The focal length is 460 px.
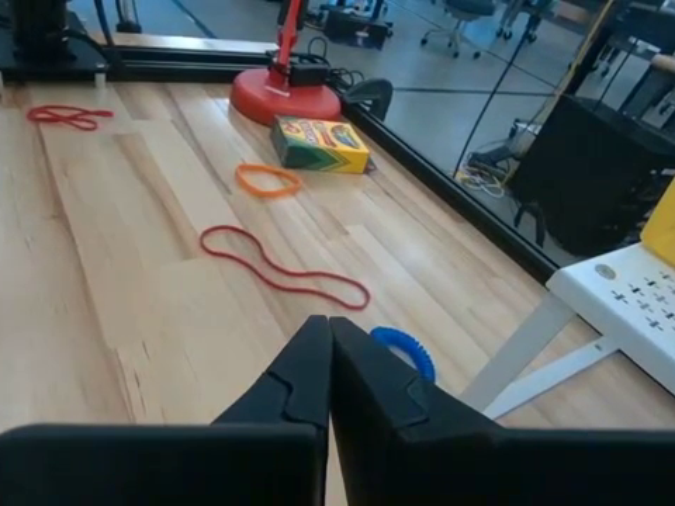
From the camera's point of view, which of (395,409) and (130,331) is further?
(130,331)

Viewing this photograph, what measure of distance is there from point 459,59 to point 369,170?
4626mm

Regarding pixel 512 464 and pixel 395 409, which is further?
pixel 395 409

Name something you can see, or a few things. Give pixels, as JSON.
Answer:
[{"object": "orange band", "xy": [266, 179]}, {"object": "blue band", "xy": [407, 346]}]

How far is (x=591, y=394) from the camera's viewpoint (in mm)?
362

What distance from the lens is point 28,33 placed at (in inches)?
18.42

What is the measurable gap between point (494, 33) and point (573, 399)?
5399 millimetres

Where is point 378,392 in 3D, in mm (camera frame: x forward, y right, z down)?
(69, 6, 21)

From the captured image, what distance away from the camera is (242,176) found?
45.2 cm

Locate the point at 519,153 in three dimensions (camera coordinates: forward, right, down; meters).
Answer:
(2.798, 1.064, -0.585)

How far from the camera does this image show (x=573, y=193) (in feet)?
7.50

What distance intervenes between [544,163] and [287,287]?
2.39 meters

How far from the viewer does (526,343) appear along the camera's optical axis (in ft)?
0.78

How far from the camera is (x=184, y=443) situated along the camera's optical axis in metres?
0.03

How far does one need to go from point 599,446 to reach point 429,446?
0.02 meters

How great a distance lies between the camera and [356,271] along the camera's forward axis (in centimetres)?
39.1

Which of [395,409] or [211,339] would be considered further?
[211,339]

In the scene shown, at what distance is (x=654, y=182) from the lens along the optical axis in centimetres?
210.3
